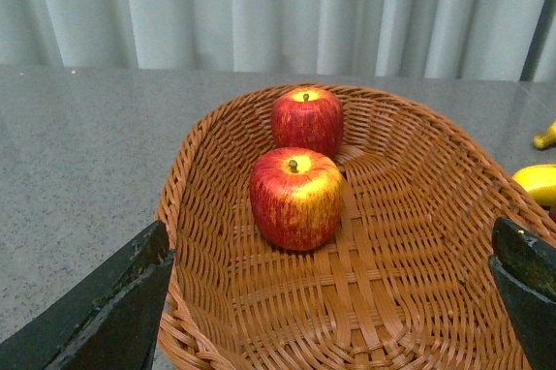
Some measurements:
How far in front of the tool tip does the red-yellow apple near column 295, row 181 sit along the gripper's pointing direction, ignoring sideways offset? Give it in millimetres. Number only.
134

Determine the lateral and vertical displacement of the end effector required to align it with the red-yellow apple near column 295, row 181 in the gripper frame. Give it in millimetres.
left by 4, down by 82

